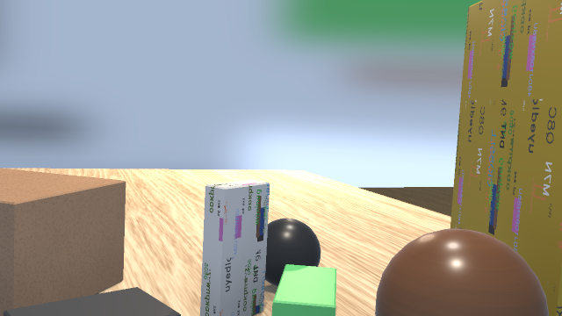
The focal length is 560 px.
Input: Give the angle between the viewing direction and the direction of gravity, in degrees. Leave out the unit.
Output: 85
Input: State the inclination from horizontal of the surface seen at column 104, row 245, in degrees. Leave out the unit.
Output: 90
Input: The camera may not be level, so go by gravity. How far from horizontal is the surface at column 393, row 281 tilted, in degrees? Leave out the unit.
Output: 64
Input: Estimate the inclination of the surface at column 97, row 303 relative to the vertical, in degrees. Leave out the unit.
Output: 90
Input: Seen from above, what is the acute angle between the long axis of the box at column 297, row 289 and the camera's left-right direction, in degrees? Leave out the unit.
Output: 84
